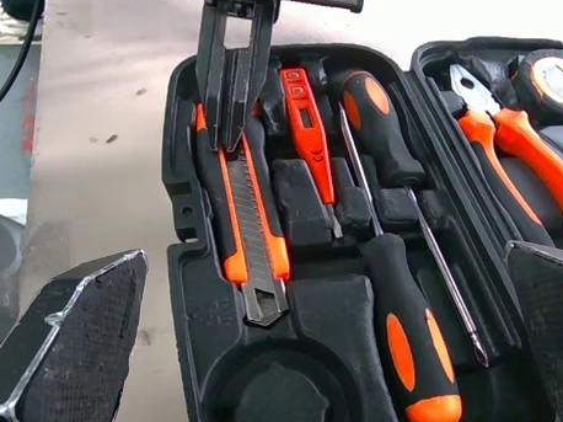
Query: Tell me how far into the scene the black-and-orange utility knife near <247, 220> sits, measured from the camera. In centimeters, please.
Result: It's 22.4 cm away.
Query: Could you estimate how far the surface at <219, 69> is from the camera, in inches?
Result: Close to 9.3 in.
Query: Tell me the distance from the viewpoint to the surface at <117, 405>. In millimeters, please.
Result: 85 mm.
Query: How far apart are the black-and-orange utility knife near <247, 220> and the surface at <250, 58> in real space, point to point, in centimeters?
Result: Best guess: 7.9 cm.
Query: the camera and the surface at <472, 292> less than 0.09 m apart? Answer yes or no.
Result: no
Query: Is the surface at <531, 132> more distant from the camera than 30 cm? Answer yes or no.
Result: no
